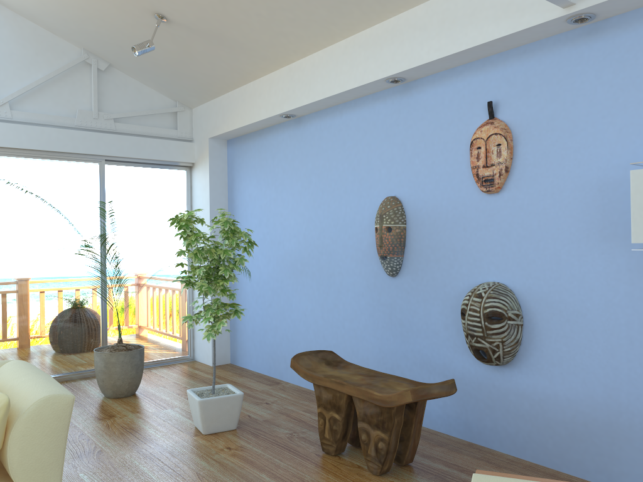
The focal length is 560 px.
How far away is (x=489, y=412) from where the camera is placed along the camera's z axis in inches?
123

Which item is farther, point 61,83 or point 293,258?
point 61,83

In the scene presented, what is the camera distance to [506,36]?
281 centimetres

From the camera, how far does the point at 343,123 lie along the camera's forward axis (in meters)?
4.10

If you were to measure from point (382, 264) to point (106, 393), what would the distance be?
236 cm

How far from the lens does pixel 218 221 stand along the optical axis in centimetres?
353

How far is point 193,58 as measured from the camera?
4.61 meters

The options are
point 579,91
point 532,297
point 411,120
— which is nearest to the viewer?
point 579,91

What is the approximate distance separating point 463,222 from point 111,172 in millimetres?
3456

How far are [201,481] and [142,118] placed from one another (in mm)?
3715

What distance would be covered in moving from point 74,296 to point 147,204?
1089mm

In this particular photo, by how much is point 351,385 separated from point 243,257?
46.6 inches

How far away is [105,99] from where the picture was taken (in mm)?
5167

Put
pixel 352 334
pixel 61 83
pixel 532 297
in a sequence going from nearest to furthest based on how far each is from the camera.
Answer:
pixel 532 297 → pixel 352 334 → pixel 61 83

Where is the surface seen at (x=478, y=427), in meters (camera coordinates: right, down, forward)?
(0.90, 1.07, 3.19)

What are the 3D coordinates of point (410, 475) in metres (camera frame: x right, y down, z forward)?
(0.45, 1.17, 2.79)

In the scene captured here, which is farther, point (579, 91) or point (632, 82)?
point (579, 91)

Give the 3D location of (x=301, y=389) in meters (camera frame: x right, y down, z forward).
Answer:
(-0.16, 1.19, 4.47)

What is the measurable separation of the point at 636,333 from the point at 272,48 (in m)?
3.04

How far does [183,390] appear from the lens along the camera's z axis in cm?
451

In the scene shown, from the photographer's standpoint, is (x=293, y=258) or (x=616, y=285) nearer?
(x=616, y=285)

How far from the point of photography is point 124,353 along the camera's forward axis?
13.9ft

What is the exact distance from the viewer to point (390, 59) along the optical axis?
344 cm
